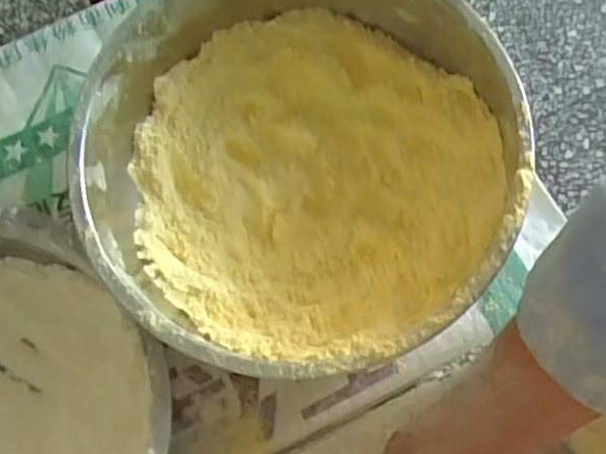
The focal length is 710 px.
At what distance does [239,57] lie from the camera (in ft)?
1.573

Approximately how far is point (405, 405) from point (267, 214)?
151 mm

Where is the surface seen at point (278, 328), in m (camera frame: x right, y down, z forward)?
(-0.015, 0.062, 0.432)

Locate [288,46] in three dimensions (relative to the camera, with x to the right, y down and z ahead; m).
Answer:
(-0.009, -0.119, 0.473)

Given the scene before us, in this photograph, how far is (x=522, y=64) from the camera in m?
1.140

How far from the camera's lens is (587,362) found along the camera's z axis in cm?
31.7

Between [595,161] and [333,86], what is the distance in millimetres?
755

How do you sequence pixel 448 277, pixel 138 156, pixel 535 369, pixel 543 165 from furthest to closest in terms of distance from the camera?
pixel 543 165, pixel 138 156, pixel 448 277, pixel 535 369

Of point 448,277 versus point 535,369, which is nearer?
point 535,369

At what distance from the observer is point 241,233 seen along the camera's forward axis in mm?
467

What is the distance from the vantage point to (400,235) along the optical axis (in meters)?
0.457

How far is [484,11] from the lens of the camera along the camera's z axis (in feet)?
3.837

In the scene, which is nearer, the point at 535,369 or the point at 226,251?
the point at 535,369

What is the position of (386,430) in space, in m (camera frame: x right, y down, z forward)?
(0.050, 0.121, 0.418)

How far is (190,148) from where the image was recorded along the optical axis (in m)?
0.472

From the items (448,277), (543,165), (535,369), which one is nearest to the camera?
(535,369)

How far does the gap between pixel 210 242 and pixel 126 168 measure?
7.1 centimetres

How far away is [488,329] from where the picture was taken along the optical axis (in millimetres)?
445

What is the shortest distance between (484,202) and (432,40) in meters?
0.118

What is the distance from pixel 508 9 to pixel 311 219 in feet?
2.790

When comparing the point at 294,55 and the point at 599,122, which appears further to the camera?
the point at 599,122

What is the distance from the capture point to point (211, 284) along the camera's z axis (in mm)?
452

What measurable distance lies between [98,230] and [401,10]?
0.759 ft
